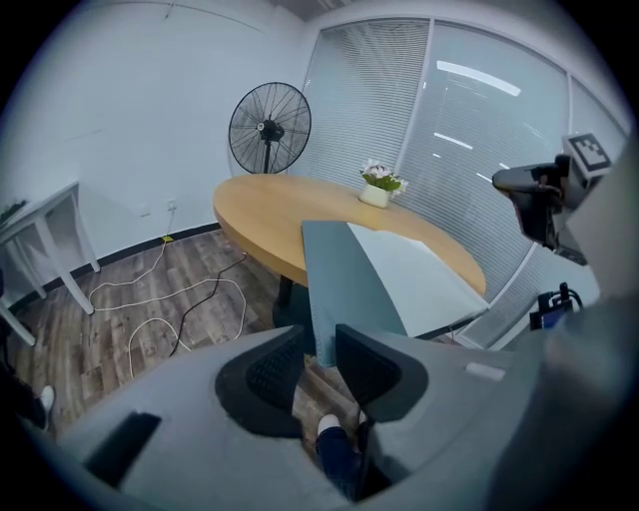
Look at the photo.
Query: Estimate the real-world distance between the spot at x=241, y=145 and the spot at x=231, y=176.
(A) 36.2 cm
(B) 58.0 cm
(C) 14.0 cm
(D) 22.5 cm
Result: A
Query: Work out how far the spot at x=370, y=209 is from the camera's viewpoint.
(A) 52.3 cm
(B) 35.6 cm
Result: A
Query: Distance, the spot at x=270, y=258 to the black fan at pixel x=270, y=125?
(A) 283.6 cm
(B) 615.3 cm
(C) 60.2 cm
(D) 130.7 cm
Result: D
Query: Tell me the distance between the camera and the black fan at pixel x=270, y=125.
(A) 94.0 cm
(B) 34.2 cm
(C) 56.7 cm
Result: A
